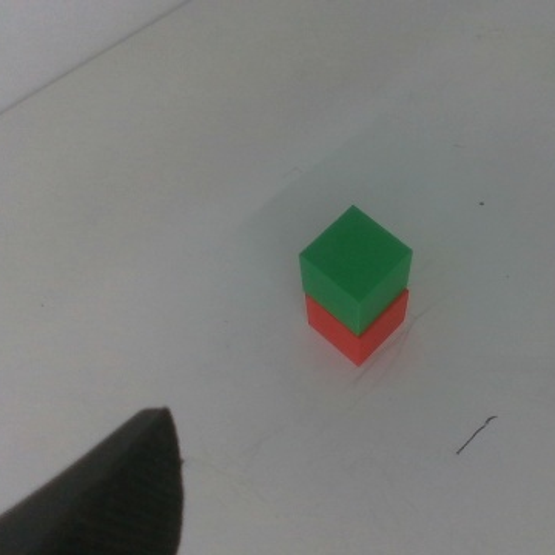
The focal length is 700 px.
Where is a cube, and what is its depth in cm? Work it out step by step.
Location: (355, 262)
Opposite edges: (319, 237), (393, 300)
Size in the image = sqrt((393 - 319)**2 + (300 - 237)**2) = 97 px
Real size ~ 6.3 cm
Distance = focal length * real size / size in the image = 700 * 6.3 / 97 = 45.5 cm
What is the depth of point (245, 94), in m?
0.65
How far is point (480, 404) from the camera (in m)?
0.49
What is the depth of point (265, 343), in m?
0.51
